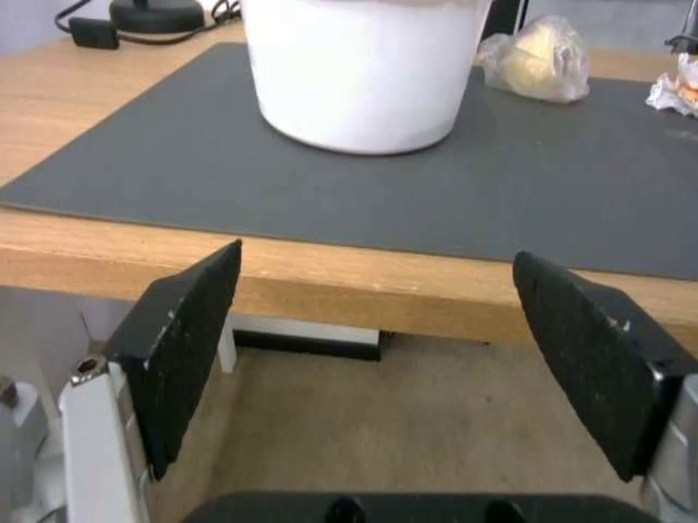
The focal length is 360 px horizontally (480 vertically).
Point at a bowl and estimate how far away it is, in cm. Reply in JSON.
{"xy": [363, 73], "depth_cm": 23.6}
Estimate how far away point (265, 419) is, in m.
1.03
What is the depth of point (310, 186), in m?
0.24
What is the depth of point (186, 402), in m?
0.09
